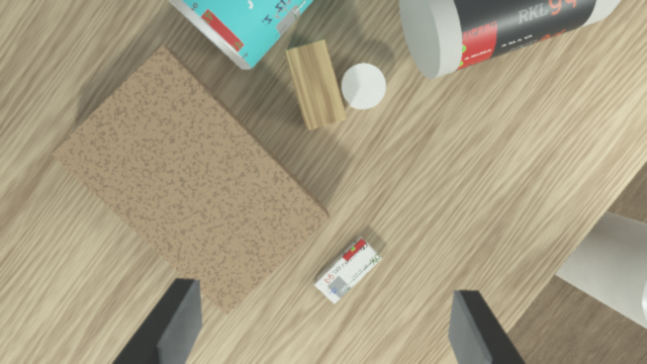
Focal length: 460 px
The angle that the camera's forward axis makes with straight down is 10 deg.
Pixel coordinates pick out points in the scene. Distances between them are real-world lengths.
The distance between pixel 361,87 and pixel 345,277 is 14.9 centimetres.
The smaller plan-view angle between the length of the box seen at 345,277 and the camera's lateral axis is 44 deg.
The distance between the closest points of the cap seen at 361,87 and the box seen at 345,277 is 10.1 centimetres.
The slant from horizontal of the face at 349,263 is 0 deg.
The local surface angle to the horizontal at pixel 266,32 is 59 deg.
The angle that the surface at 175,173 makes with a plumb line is 90 deg.
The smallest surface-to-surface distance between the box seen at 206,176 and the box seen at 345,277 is 3.6 centimetres.
